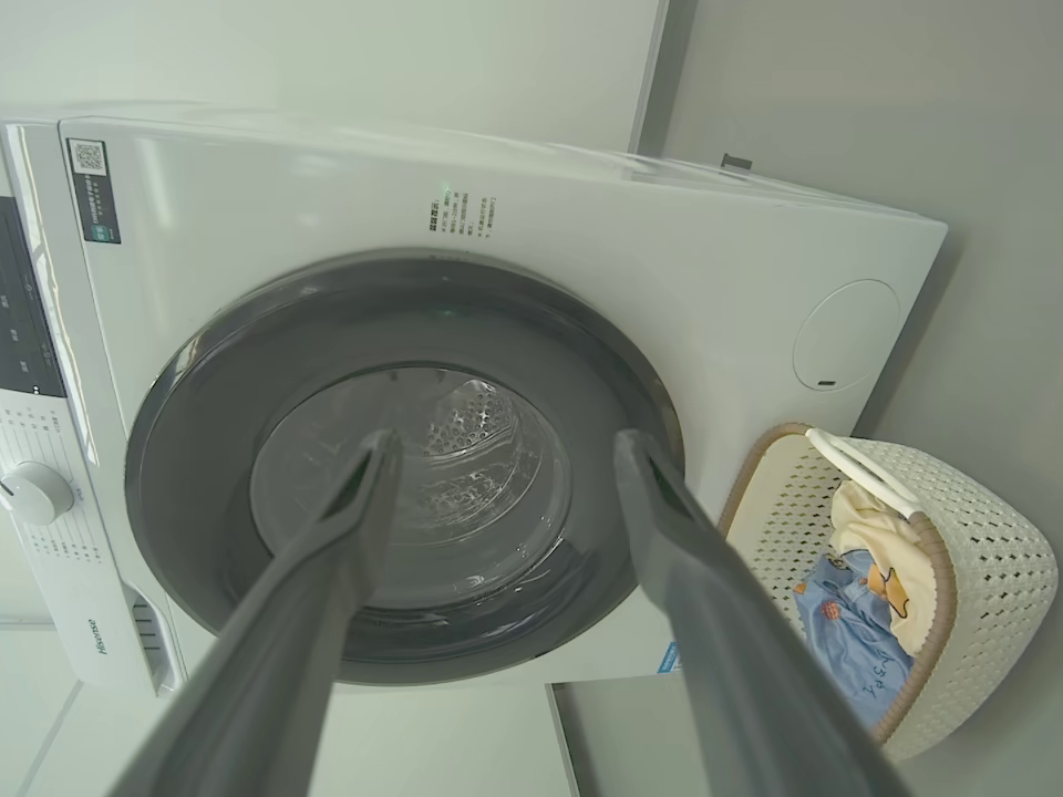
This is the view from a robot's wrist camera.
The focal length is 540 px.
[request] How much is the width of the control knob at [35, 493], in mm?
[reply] 53 mm.
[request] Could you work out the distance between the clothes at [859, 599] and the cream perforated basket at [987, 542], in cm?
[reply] 13.1 cm.
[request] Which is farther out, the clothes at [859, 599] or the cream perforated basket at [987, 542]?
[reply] The clothes.
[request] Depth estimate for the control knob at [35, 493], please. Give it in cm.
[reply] 43.8 cm.
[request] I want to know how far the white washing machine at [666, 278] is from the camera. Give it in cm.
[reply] 42.4 cm.
